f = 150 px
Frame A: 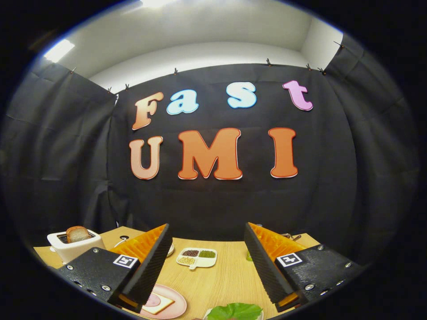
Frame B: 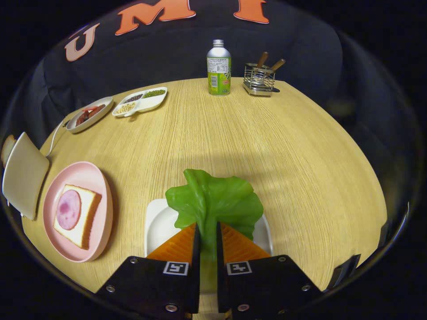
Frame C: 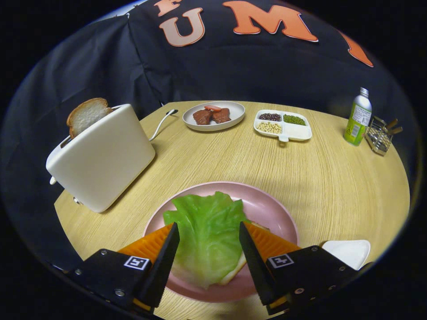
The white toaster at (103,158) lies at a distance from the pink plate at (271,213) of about 11.2 inches.
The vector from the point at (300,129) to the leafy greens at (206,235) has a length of 13.7 inches.
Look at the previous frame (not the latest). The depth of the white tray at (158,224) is 6.2 inches.
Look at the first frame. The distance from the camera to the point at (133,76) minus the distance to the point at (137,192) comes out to 13.3 inches.
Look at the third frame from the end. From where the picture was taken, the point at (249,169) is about 30.5 inches away.
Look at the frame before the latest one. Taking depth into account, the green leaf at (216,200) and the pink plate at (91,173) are 8.6 inches apart.
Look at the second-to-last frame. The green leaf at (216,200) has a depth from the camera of 5.8 inches.
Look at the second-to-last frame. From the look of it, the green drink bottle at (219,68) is 11.5 inches from the camera.
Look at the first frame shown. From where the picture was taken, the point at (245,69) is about 36.4 inches away.
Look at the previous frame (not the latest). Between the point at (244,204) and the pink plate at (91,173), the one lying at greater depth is the pink plate at (91,173).
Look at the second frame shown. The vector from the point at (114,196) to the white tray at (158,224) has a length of 3.7 inches.
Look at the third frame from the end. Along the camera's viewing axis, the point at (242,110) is 33.5 inches out.
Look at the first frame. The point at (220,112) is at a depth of 34.4 inches.
